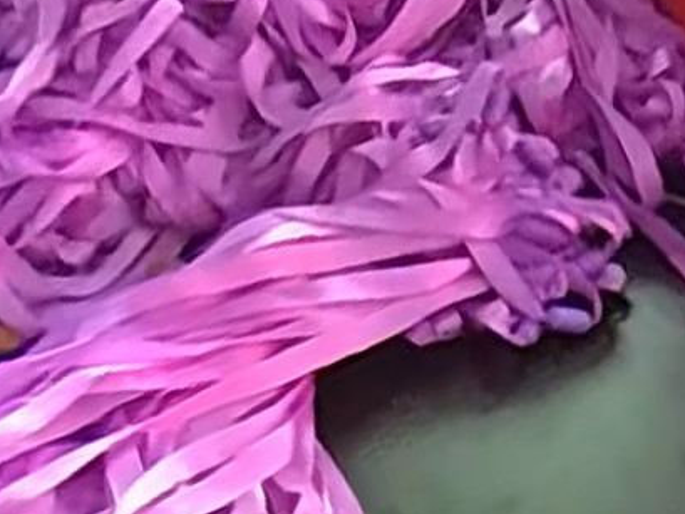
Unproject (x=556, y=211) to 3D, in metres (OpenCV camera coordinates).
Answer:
(0.076, -0.016, 0.463)

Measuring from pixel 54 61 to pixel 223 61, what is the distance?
0.066 meters

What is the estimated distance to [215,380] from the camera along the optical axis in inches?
16.50

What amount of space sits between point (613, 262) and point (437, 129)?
0.262 feet

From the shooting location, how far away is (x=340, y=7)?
526 mm

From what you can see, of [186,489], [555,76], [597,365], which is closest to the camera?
[186,489]

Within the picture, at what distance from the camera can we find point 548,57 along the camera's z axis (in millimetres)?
508

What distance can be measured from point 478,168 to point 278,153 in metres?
0.081

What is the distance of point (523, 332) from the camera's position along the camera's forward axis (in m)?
0.447

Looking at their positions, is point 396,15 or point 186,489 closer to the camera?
point 186,489

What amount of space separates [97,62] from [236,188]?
0.247 ft

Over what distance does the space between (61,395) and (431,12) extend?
0.220 m

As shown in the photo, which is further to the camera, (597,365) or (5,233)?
(5,233)

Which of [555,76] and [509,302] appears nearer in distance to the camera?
[509,302]

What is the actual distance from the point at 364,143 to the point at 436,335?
79 millimetres

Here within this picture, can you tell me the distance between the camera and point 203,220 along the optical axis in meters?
0.524

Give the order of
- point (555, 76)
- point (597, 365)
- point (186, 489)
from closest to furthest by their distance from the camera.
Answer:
point (186, 489) → point (597, 365) → point (555, 76)

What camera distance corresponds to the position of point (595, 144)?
518 millimetres

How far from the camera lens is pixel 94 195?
1.689 feet

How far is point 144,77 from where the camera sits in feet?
1.706

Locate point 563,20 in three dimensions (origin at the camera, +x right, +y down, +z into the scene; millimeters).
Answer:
(89, -95, 527)

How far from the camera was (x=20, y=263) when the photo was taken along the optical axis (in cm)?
50.3

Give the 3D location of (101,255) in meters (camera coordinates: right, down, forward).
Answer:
(-0.095, -0.001, 0.526)
